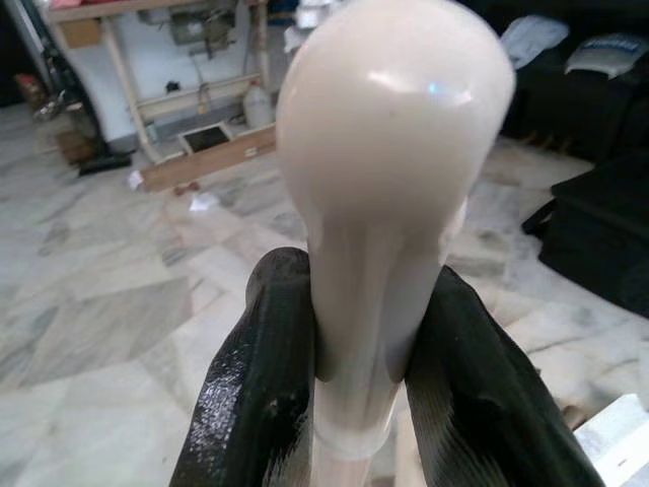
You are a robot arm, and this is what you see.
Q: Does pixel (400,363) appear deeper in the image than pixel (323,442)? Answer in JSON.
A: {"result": false}
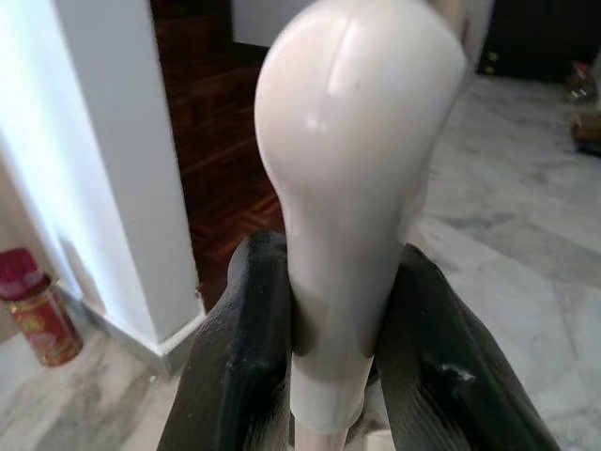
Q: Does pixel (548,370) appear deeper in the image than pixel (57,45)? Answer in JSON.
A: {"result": true}
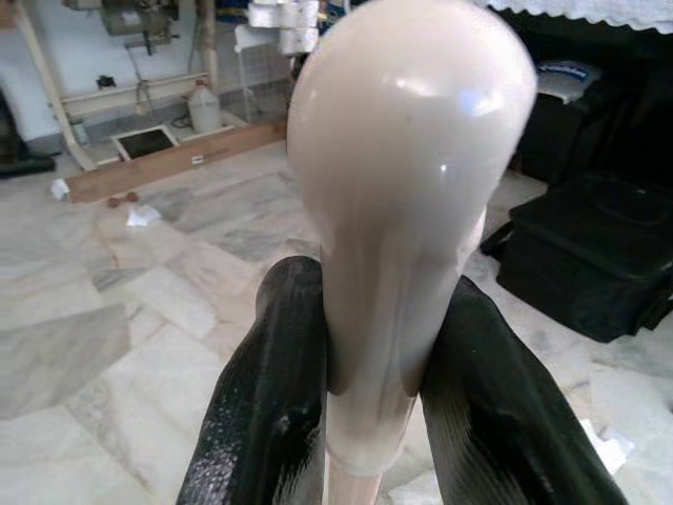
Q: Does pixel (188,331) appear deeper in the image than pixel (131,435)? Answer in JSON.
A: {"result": true}
